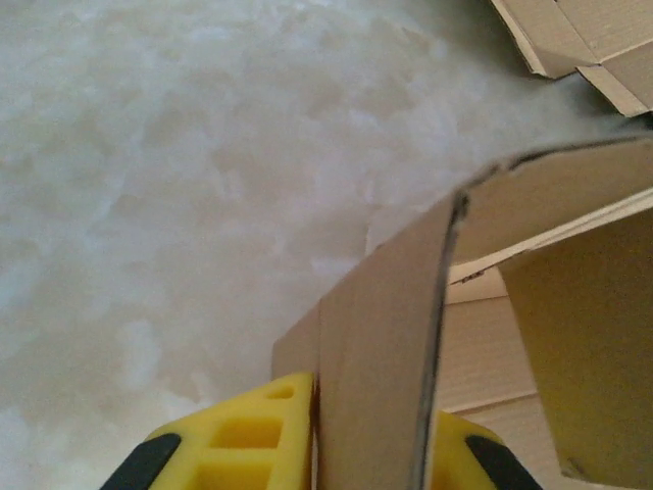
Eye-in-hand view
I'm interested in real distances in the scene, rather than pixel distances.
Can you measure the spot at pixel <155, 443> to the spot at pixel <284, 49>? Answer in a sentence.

The direct distance between the spot at pixel <155, 443> and the spot at pixel <284, 49> works out to 0.211 meters.

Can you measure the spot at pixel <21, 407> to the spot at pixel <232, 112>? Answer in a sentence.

The direct distance between the spot at pixel <21, 407> and the spot at pixel <232, 112> works out to 0.151 meters.

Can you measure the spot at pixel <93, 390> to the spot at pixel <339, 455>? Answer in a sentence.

The direct distance between the spot at pixel <93, 390> and the spot at pixel <339, 455> works out to 0.124 meters.

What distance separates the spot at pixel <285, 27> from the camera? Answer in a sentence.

In camera coordinates, the spot at pixel <285, 27> has a depth of 0.224 meters.

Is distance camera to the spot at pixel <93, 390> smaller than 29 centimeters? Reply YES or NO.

YES.

